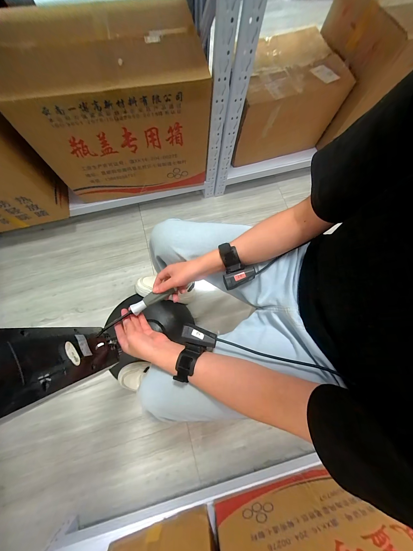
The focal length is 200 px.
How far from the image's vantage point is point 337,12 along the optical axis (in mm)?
702

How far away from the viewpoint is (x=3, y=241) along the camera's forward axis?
3.558 ft

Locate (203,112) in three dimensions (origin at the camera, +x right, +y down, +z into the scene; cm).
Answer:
(-1.2, -56.0, 67.0)

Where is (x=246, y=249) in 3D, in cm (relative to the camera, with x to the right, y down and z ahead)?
(8.3, -5.7, 42.6)

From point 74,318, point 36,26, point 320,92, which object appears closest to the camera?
point 36,26

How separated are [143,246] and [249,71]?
2.670 ft

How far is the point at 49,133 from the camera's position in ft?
2.126

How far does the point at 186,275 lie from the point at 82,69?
885 mm

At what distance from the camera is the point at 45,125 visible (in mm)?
624

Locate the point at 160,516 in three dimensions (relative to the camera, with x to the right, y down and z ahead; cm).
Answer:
(-15.4, 78.7, 70.0)

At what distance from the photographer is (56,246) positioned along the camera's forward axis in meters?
1.087

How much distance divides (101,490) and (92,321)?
65.1 centimetres

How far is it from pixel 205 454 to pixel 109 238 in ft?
3.640

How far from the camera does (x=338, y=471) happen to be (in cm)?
24.3

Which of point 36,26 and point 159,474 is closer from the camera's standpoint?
point 36,26

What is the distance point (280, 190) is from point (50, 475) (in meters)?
1.694

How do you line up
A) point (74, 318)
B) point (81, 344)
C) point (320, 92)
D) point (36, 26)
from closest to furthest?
point (81, 344), point (36, 26), point (320, 92), point (74, 318)

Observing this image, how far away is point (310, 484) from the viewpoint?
679 mm

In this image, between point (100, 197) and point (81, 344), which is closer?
point (81, 344)

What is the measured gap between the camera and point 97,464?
84.4 cm

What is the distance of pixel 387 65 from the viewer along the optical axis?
0.659 meters

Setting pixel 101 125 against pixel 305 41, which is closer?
pixel 101 125

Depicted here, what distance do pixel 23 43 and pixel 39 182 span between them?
0.446 metres
